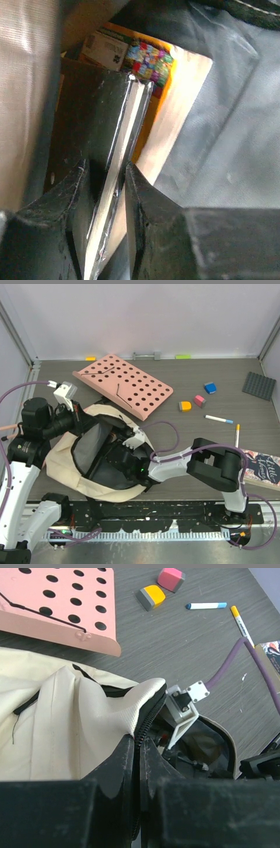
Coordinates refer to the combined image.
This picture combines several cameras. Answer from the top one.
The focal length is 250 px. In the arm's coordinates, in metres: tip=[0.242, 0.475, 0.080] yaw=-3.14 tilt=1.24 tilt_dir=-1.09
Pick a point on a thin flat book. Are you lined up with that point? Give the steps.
Thin flat book: pixel (121, 116)
Spot straight below the gripper: (170, 169)
Error right in the picture ≈ 0.027 m (as if seen from straight overhead; perspective puts the point's pixel left of the landing spot)
Error up in the picture ≈ 0.026 m
Picture right, in the arm's axes = (cos(yaw), sin(yaw)) = (cos(-3.14), sin(-3.14)) = (-1.000, -0.002)
Picture up, in the arm's axes = (-sin(yaw), cos(yaw)) = (0.002, -1.000)
Move = error right × picture right + error up × picture up = 0.027 × (-1.000, -0.002) + 0.026 × (0.002, -1.000) = (-0.027, -0.026) m
Goal = tip + move = (0.242, 0.475) + (-0.027, -0.026) = (0.215, 0.449) m
Distance to move = √((-0.027)² + (-0.026)²) = 0.037 m
Lined up (within 0.02 m)? 0.037 ≥ 0.02, so no
